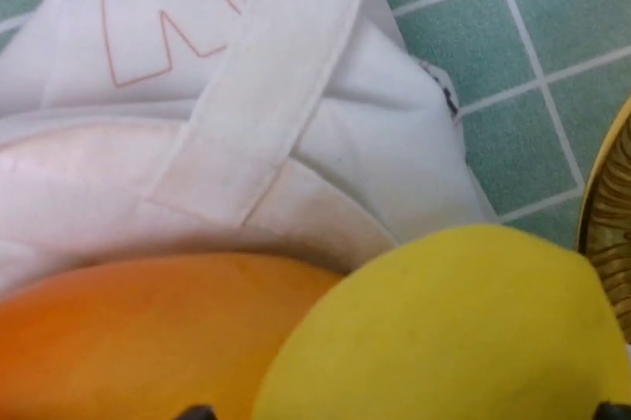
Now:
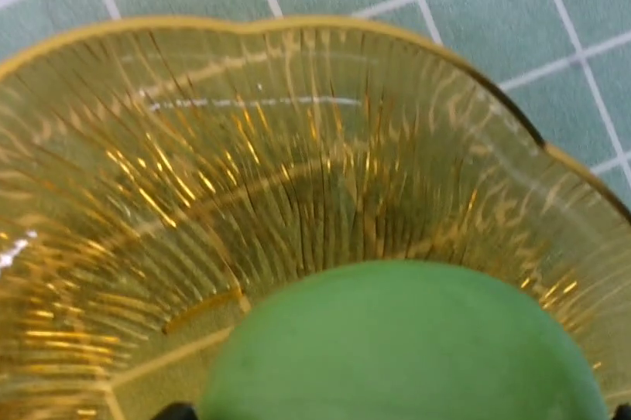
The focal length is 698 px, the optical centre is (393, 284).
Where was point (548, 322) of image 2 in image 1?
out of view
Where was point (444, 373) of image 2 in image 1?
out of view
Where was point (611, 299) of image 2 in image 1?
out of view
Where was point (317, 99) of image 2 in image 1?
out of view
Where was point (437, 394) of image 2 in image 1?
out of view
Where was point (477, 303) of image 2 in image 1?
out of view
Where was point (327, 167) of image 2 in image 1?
out of view
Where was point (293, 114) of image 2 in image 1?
out of view
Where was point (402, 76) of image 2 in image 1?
out of view
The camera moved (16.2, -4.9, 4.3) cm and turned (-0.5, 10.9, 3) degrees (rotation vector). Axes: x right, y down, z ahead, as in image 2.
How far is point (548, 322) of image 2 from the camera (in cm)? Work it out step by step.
Same point in image 1: out of view, so can't triangulate
Depth ≈ 11.9 cm
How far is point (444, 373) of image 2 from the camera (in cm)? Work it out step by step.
Same point in image 1: out of view, so can't triangulate
Depth ≈ 10.2 cm
